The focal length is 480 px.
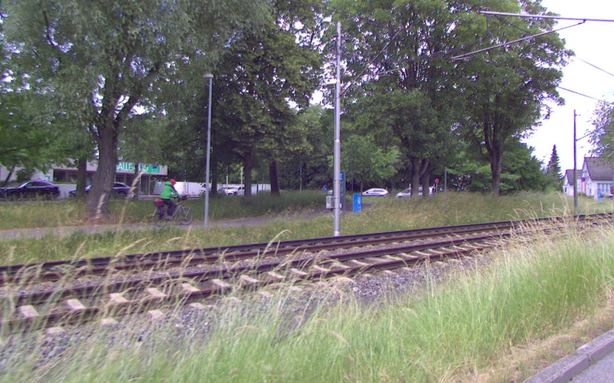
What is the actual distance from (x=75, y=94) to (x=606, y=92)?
173 ft

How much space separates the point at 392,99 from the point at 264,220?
34.0ft

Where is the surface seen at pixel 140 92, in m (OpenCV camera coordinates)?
(-6.84, -3.93, 19.29)

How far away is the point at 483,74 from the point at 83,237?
31.2 m

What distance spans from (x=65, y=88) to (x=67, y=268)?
9.73 m

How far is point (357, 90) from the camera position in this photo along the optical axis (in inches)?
1052

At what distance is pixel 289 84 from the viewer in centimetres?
2574

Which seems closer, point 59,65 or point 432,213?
point 59,65

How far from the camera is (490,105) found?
36708 millimetres

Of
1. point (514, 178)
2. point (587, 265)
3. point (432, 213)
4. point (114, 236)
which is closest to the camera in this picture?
point (587, 265)

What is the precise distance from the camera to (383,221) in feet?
80.2

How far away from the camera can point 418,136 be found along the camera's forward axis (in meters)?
27.5

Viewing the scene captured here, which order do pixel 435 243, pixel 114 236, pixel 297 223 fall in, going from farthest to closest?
1. pixel 297 223
2. pixel 114 236
3. pixel 435 243

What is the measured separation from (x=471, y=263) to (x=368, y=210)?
13.9 meters

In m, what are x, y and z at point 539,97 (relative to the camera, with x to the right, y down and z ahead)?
(18.37, -7.19, 38.16)

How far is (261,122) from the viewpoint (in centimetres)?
2460

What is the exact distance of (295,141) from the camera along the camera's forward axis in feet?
80.9

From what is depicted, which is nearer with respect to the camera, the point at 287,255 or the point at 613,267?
the point at 613,267

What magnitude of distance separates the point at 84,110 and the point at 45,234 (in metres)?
6.22

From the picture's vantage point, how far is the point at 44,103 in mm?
17857

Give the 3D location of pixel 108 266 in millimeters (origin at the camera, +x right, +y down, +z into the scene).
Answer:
(-4038, 1460, 9597)

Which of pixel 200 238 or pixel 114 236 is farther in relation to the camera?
pixel 200 238

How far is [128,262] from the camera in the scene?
11221 mm
